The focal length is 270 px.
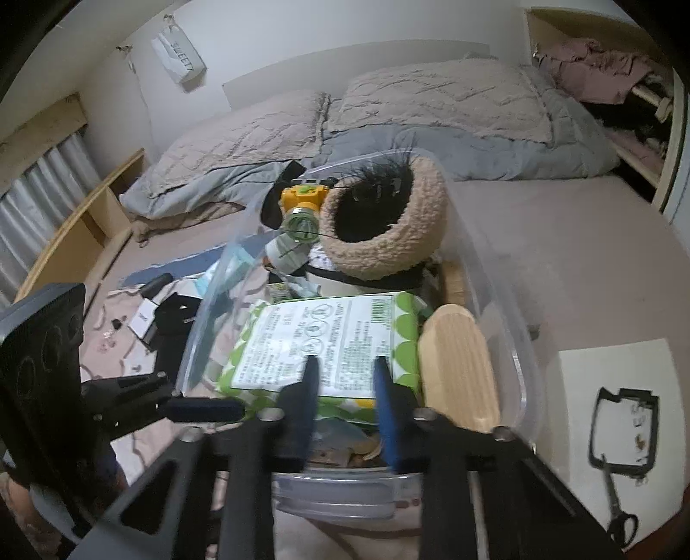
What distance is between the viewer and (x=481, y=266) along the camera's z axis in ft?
0.572

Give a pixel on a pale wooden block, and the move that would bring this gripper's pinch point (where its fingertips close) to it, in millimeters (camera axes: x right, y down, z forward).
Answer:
(456,366), offset (66, 7, 20)

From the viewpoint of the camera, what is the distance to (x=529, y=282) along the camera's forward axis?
375 millimetres

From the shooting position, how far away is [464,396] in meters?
0.140

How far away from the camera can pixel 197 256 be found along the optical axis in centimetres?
64.1

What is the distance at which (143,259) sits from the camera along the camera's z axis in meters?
0.742

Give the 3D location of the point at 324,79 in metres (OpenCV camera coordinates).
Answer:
(-0.093, -0.859, 0.797)

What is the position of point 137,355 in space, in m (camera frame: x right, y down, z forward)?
(-0.506, 0.144, 0.480)

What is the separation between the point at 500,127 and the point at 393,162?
0.544m

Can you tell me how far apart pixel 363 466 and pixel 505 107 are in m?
0.862

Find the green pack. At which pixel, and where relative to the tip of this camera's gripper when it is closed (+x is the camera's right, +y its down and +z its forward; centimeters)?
(327, 331), offset (-1.6, -1.0, 6.5)

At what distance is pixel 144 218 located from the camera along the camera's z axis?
0.754 meters

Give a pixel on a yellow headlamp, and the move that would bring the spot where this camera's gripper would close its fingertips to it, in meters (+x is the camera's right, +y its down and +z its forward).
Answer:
[305, 202], offset (-0.052, -0.148, 0.174)

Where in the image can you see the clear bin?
(497, 301)

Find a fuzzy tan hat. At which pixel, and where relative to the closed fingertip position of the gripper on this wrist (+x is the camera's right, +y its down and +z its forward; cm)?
(389, 255), offset (3.2, -6.9, 8.4)

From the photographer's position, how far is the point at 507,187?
0.549 meters

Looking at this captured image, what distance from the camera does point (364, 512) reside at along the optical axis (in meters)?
0.124

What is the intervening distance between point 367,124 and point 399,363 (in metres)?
0.688

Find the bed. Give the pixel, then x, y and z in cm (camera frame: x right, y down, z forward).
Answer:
[560,242], at (42.9, -10.7, 40.3)

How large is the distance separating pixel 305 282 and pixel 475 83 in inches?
31.46

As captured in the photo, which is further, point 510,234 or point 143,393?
point 510,234

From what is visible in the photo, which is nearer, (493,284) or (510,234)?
(493,284)

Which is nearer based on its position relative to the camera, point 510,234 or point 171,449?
point 171,449
